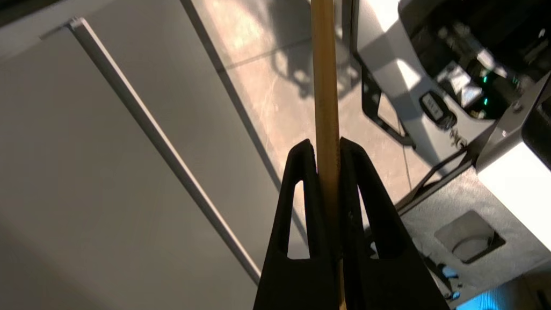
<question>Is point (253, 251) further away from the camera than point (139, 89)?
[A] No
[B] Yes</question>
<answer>B</answer>
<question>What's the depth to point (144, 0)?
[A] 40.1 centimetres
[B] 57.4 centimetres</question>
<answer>B</answer>
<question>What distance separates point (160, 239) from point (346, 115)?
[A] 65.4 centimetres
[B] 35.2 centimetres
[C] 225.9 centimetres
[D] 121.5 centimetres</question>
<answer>A</answer>
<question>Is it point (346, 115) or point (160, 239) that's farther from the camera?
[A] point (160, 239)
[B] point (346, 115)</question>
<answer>B</answer>
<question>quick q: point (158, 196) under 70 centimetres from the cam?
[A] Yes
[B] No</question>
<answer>A</answer>
